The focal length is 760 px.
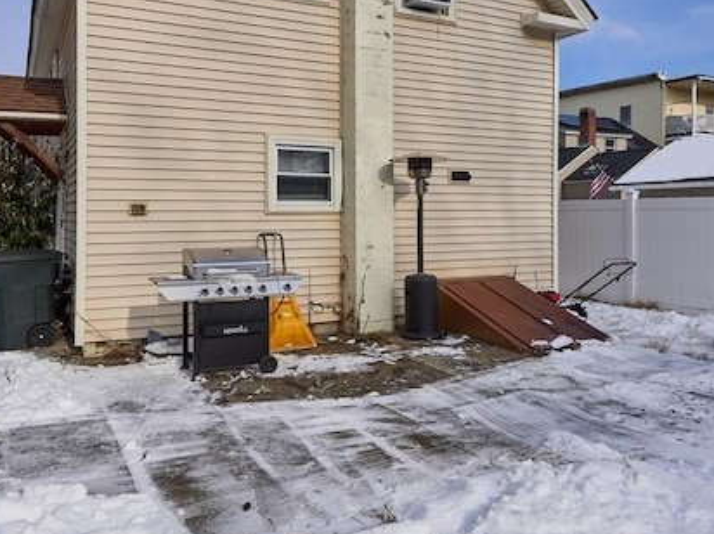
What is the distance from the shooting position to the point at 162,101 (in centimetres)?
820

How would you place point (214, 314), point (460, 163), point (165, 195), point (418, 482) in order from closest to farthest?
point (418, 482), point (214, 314), point (165, 195), point (460, 163)

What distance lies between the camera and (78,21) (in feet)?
25.6

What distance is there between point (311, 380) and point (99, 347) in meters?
2.47

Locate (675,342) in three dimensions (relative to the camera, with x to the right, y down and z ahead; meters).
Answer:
(3.68, 0.87, 8.66)

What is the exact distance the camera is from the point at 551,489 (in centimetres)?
388

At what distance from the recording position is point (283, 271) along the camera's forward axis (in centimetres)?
855

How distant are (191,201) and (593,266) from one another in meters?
7.94

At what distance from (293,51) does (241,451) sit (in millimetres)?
5631

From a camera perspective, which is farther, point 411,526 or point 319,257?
point 319,257

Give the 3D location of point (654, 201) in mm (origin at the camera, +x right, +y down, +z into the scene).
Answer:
(4770, -1034, 12195)

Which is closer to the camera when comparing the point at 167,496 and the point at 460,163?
the point at 167,496

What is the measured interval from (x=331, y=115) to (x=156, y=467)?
18.9 ft

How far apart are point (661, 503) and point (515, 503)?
75 centimetres

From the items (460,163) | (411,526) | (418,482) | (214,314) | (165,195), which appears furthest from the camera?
(460,163)

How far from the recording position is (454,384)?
6691 millimetres

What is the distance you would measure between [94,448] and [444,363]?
12.3 ft

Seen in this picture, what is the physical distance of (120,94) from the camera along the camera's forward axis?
26.2ft

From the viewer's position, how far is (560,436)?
16.2 feet

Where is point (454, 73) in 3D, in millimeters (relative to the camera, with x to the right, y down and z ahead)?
(1285, -2517, 10114)

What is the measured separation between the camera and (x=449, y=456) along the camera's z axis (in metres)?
4.63

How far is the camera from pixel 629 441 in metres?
4.88
